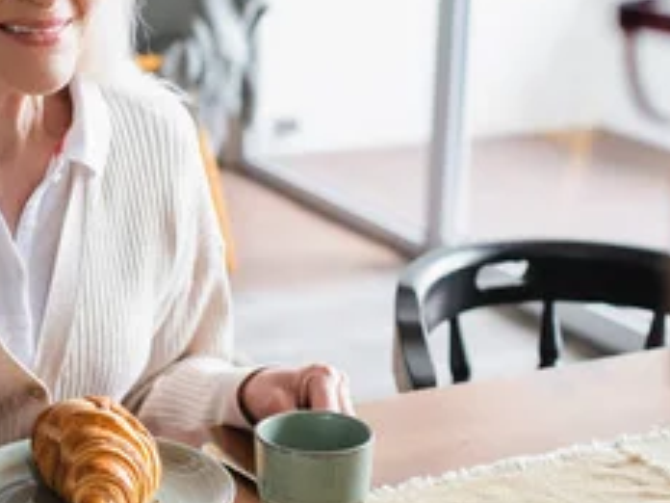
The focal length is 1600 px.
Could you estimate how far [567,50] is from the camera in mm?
4850

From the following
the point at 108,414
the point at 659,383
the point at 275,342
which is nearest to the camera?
the point at 108,414

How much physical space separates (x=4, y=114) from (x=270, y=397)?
0.40 m

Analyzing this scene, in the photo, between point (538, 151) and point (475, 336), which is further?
point (538, 151)

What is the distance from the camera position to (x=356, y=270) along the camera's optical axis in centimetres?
439

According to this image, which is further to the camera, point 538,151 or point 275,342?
point 538,151

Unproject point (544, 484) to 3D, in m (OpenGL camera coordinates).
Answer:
(0.16, -0.18, -1.26)

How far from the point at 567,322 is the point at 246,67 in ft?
3.59

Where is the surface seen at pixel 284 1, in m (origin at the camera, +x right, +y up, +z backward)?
(-0.17, 0.81, -5.22)

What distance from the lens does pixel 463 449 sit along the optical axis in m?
1.32

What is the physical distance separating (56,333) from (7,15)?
0.30m

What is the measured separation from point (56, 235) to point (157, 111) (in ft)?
0.64

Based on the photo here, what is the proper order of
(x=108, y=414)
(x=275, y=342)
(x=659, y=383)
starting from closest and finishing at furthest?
(x=108, y=414) < (x=659, y=383) < (x=275, y=342)

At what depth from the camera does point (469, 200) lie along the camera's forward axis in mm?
4611

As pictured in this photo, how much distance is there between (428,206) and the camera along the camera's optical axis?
4.46m

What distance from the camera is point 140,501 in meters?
1.13

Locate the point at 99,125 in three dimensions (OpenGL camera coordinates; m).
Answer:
(-0.23, 0.12, -1.56)

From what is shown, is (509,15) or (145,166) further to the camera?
(509,15)

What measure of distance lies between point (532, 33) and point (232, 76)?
1.12m

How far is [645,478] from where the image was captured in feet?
4.19

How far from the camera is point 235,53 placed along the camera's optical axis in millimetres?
4111

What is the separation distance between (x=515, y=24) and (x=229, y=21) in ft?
3.41

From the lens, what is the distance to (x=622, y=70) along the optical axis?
673 millimetres
